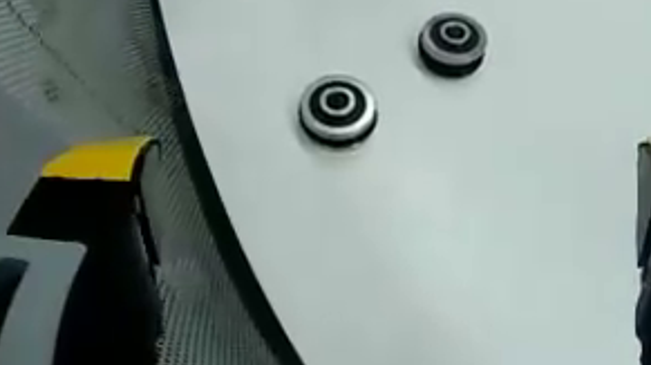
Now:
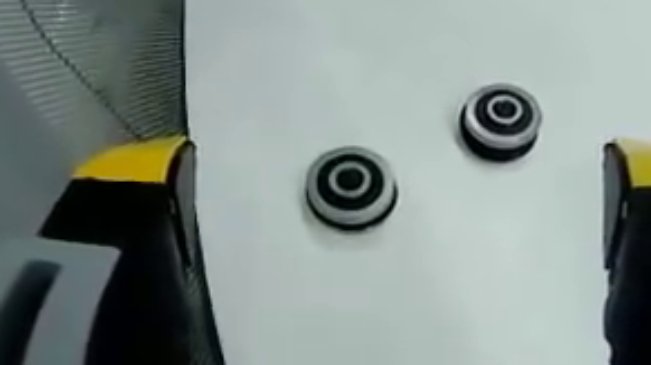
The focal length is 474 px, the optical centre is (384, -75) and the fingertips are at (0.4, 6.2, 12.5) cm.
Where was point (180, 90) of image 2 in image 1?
[160, 52]
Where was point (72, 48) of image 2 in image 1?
[54, 35]
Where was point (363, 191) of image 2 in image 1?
[350, 110]
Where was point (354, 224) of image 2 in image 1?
[345, 139]
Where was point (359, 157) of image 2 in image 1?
[342, 83]
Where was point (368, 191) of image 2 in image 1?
[353, 110]
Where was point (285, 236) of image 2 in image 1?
[287, 155]
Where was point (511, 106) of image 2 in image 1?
[460, 29]
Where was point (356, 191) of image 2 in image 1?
[344, 110]
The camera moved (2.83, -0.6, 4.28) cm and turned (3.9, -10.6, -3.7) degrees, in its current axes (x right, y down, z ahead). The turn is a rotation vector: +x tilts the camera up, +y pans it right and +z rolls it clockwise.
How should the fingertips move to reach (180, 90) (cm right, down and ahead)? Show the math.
Match in image 1: (160, 52)
Lens distortion: noticeable, but triangulation still works here
Corrected for the turn = (160, 52) rotated by (-3.9, 10.6, 3.7) degrees = (248, 66)
Shift in x = 248 − 180 = 68 px
Pixels from centre = 248 − 384 = -136 px
Depth = (focal length × move right − pixels from centre × move ahead) / shift = (474 × 2.83 − (-136) × 4.28) / 68 = (1341.42 − (-582.08)) / 68 = 1923.5 / 68 = 28.3 cm
Right of the camera ≈ -13.6 cm
Down from the camera ≈ 11.0 cm
Offset = (right, down, depth) − fingertips = (-13.6, 11.0, 28.3) − (0.4, 6.2, 12.5) = (-14.0, 4.8, 15.8) cm
If I closed now, would that point be between the fingertips? no
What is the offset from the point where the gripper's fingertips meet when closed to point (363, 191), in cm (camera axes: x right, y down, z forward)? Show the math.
Match in image 1: (350, 110)
Lens distortion: noticeable, but triangulation still works here
Corrected for the turn = (350, 110) rotated by (-3.9, 10.6, 3.7) degrees = (425, 149)
Shift in x = 425 − 363 = 62 px
Pixels from centre = 425 − 384 = 41 px
Depth = (focal length × move right − pixels from centre × move ahead) / shift = (474 × 2.83 − 41 × 4.28) / 62 = (1341.42 − 175.48) / 62 = 1165.94 / 62 = 18.8 cm
Right of the camera ≈ -0.9 cm
Down from the camera ≈ 11.9 cm
Offset = (right, down, depth) − fingertips = (-0.9, 11.9, 18.8) − (0.4, 6.2, 12.5) = (-1.3, 5.7, 6.3) cm
If I closed now, would that point be between the fingertips? no
